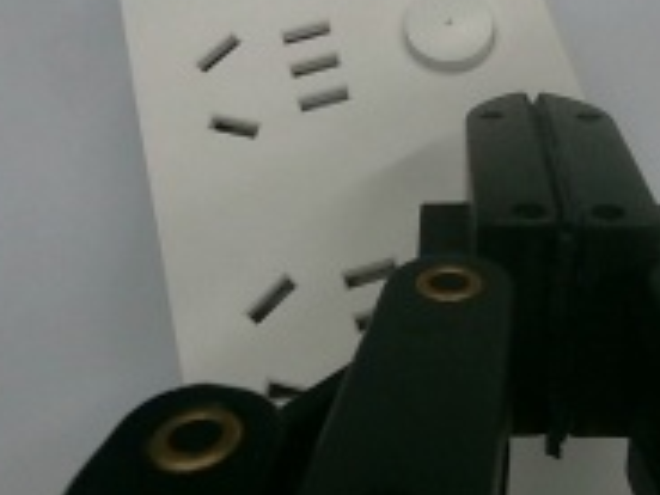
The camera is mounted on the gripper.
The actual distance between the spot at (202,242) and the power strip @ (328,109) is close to 2.7 cm.
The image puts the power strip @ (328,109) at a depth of 12.0 cm.
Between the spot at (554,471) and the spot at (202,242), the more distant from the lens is the spot at (202,242).
